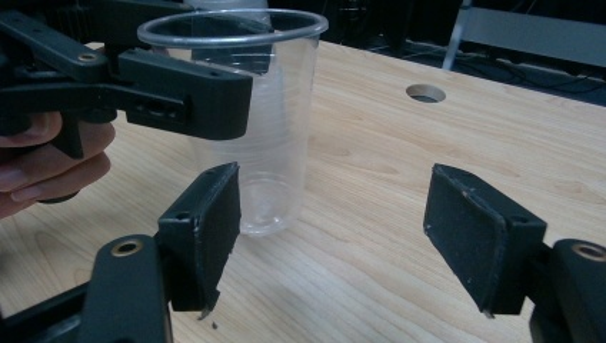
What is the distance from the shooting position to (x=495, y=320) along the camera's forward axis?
7.51 inches

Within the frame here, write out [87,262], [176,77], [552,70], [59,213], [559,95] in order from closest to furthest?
[176,77]
[87,262]
[59,213]
[559,95]
[552,70]

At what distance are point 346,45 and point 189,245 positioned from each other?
76.81 inches

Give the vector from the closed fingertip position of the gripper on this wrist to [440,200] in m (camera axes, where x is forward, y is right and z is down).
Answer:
(-0.019, 0.033, 0.002)

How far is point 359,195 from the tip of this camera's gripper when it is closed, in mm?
163

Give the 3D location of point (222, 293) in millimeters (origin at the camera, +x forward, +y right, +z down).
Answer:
(205, -53, 81)

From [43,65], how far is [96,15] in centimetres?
5.8

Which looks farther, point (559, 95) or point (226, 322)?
point (559, 95)

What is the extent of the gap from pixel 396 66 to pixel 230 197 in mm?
438

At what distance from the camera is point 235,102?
0.333 ft

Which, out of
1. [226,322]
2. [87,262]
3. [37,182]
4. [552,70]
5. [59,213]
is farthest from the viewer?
[552,70]

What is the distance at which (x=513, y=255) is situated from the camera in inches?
2.68

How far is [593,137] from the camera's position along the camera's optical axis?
0.33 meters

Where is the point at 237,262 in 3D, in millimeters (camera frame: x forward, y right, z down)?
(222, -46, 65)

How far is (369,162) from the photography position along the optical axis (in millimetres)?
303

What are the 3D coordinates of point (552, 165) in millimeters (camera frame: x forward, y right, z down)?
(298, 241, -6)

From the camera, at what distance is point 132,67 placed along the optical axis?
9.3 cm

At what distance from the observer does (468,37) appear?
1491 mm

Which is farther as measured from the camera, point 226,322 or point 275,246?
point 275,246

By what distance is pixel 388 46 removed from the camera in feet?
6.42

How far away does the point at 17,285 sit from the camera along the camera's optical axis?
0.21 metres

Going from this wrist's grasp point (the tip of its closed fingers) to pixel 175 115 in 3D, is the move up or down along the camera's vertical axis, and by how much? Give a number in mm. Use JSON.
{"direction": "up", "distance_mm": 25}

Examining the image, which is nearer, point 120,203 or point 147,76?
point 147,76

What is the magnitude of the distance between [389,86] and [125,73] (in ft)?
1.23

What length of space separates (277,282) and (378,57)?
1.311 feet

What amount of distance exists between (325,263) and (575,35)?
162.7cm

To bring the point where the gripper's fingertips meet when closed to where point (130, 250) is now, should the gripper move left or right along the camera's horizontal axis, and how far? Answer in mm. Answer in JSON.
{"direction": "left", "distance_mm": 46}
